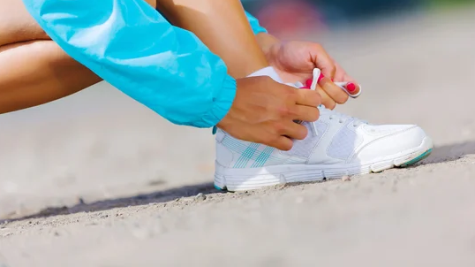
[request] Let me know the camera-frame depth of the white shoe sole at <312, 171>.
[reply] It's roughly 1.33 m from the lens.
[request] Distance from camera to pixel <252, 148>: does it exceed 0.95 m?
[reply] Yes.
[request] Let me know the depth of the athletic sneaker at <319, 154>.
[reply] About 1.32 m.
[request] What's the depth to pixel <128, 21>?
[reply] Roughly 1.17 m.
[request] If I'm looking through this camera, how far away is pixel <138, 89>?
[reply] Around 1.20 m.
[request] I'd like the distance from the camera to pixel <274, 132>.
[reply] About 1.29 m.
